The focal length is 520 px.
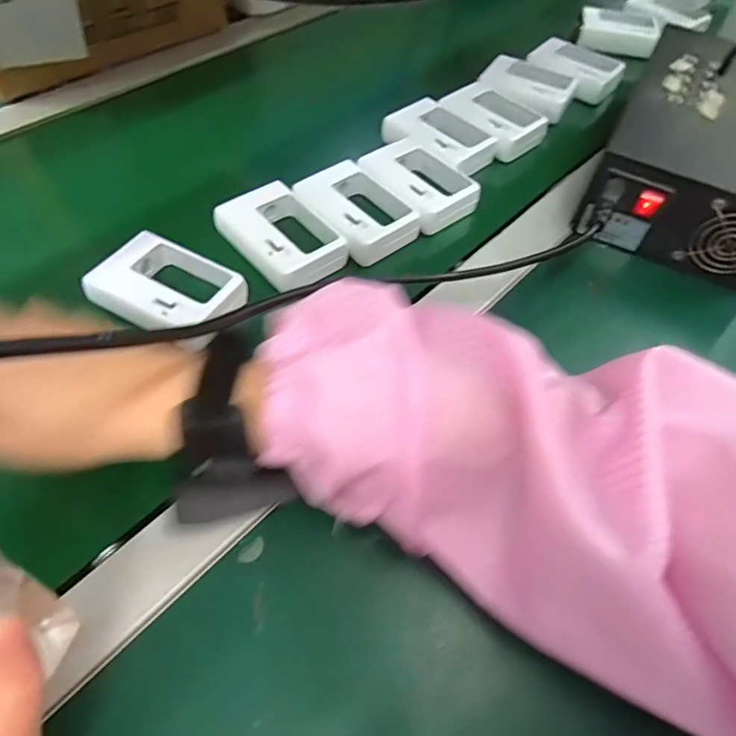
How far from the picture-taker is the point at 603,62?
0.572 meters

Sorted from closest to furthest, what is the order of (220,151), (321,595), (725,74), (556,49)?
(321,595) → (725,74) → (556,49) → (220,151)

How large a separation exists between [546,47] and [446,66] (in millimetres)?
245

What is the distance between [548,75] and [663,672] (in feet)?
1.821

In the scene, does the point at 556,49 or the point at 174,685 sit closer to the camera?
the point at 174,685

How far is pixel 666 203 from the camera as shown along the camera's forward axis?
0.390 metres

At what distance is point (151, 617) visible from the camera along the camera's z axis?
0.259 metres

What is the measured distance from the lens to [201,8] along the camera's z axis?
23.00 inches

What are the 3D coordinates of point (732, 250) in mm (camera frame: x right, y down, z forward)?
(278, -90, 393)

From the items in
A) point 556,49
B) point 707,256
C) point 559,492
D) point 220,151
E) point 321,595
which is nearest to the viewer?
point 559,492

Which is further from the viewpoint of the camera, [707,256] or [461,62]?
[461,62]

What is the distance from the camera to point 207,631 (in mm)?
260

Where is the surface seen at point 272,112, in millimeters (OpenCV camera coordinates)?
(-141, -379, 765)

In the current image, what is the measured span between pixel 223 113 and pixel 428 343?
609mm

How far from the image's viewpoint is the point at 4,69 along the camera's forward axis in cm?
48.1

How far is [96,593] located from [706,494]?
28.8 centimetres

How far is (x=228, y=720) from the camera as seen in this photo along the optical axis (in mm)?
244

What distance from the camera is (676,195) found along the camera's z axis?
382 mm

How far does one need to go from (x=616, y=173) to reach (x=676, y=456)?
10.64 inches

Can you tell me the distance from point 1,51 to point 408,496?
1.795ft

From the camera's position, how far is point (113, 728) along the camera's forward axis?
0.238 metres

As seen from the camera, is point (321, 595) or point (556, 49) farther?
point (556, 49)

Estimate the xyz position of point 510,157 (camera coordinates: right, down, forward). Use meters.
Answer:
(0.137, -0.203, 0.496)
